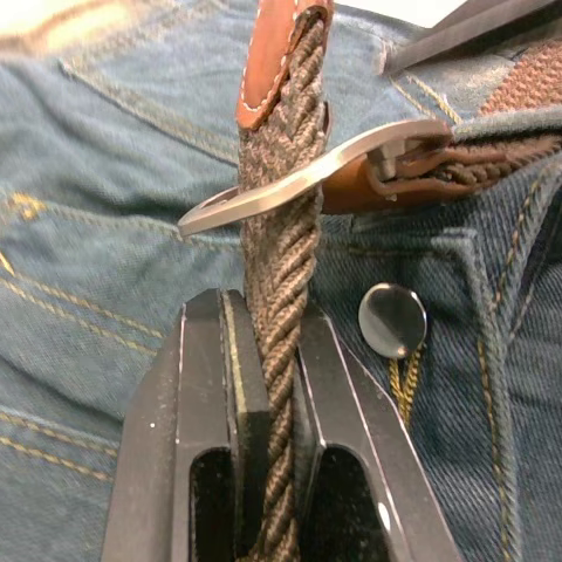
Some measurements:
Between the waist button located at (392, 320) and the silver buckle located at (312, 176), which is at greater depth? -> Between the silver buckle located at (312, 176) and the waist button located at (392, 320), the one that lies farther from the camera is the waist button.
I'm about to grab the waist button located at (392, 320). How wide is it? -> The width across the waist button located at (392, 320) works out to 1.5 cm.
Depth estimate for the braided belt located at (279, 234), please. -> The distance between the lens and the braided belt located at (279, 234) is 7.1 cm.
